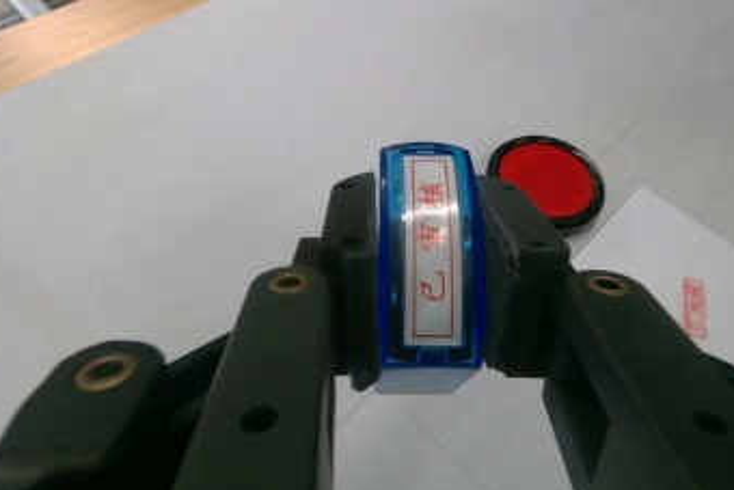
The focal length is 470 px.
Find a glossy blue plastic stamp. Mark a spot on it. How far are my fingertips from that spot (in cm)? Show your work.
Where the fingertips would meet: at (411, 238), depth: about 10.8 cm
Glossy blue plastic stamp: at (430, 232), depth: about 10.1 cm
Forward = object depth - fingertip depth = 10.1 - 10.8 = -0.7 cm
Right of the fingertips: about 0.4 cm
Down from the fingertips: about -0.1 cm
Total distance = sqrt(forward^2 + right^2 + down^2) = sqrt((-0.7)^2 + 0.4^2 + (-0.1)^2) = 0.8 cm
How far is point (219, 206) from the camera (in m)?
0.259
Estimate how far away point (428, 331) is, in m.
0.100
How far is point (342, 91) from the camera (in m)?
0.314
